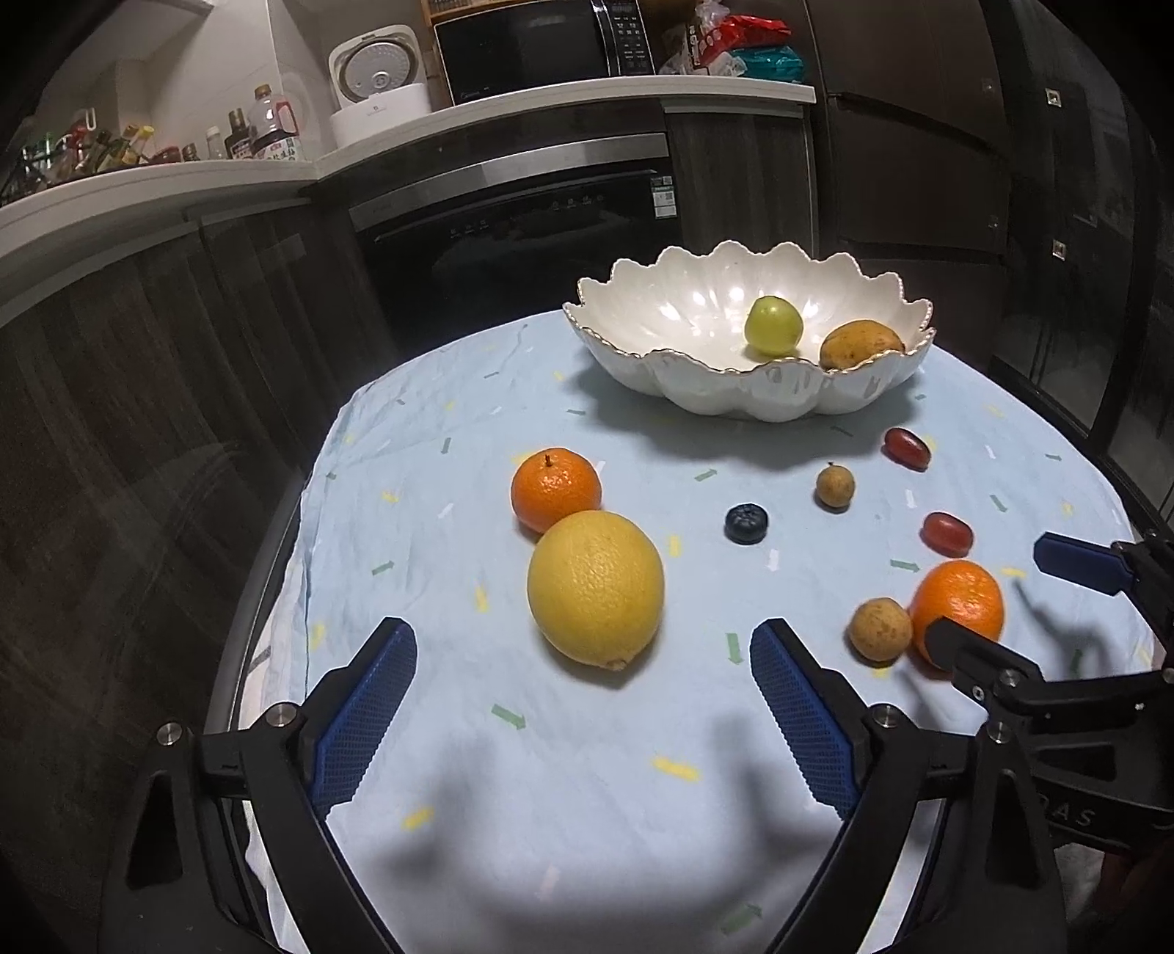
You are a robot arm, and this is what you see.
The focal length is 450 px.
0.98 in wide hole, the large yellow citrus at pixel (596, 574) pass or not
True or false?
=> False.
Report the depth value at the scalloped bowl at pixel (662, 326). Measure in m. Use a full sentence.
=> Relative to the camera, the scalloped bowl at pixel (662, 326) sits at a depth of 0.389 m.
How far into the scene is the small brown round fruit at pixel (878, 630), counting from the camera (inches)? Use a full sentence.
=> The small brown round fruit at pixel (878, 630) has a depth from the camera of 5.5 in.
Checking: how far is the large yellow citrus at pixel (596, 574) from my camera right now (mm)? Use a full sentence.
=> The camera is separated from the large yellow citrus at pixel (596, 574) by 152 mm.
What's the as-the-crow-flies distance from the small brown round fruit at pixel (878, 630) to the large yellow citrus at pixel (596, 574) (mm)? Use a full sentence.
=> The distance from the small brown round fruit at pixel (878, 630) to the large yellow citrus at pixel (596, 574) is 111 mm.
